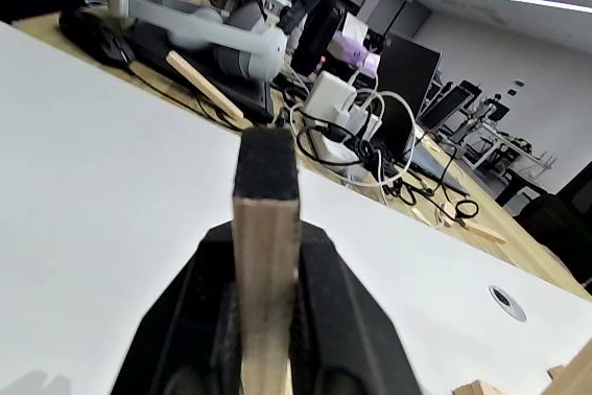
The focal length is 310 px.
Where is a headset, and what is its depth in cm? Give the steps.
Location: (250, 47)
Endpoints: (108, 11), (285, 48)
Size in the image = √((285 − 108)² + (48 − 11)²) = 181 px
Actual size ≈ 28.4 cm
Distance from the camera = focal length × actual size / size in the image = 310 × 28.4 / 181 = 48.6 cm
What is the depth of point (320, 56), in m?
1.052
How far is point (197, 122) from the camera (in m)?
0.417
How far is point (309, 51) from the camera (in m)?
1.029
